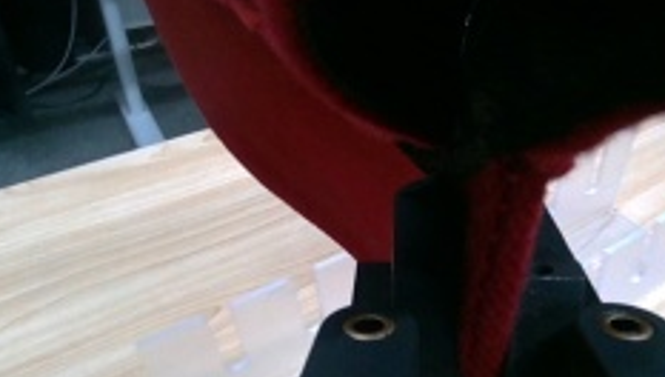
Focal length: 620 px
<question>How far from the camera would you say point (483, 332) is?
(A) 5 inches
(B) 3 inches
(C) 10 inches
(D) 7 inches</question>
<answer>B</answer>
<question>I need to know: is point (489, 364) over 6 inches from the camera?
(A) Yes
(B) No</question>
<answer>B</answer>
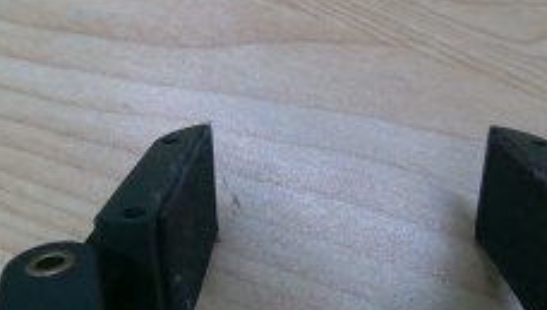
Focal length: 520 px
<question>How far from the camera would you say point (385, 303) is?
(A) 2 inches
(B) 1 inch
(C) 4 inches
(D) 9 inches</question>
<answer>C</answer>
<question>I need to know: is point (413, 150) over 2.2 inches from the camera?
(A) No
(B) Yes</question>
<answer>B</answer>
